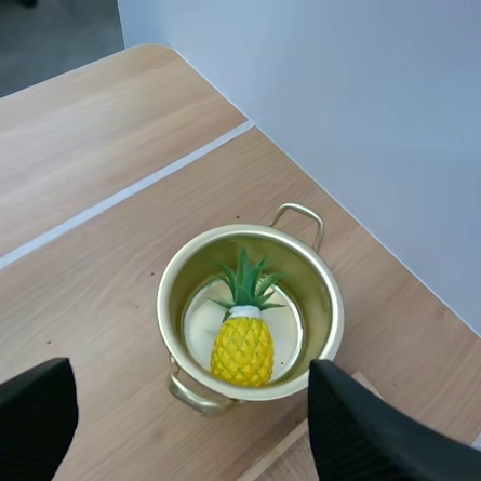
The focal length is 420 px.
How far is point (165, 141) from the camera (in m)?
0.538
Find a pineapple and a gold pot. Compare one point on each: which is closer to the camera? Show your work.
Pineapple: pixel (242, 356), depth ≈ 35.7 cm
Gold pot: pixel (309, 292), depth ≈ 40.8 cm
Depths: 35.7 < 40.8
Answer: pineapple
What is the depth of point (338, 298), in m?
0.377
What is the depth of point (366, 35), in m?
0.363
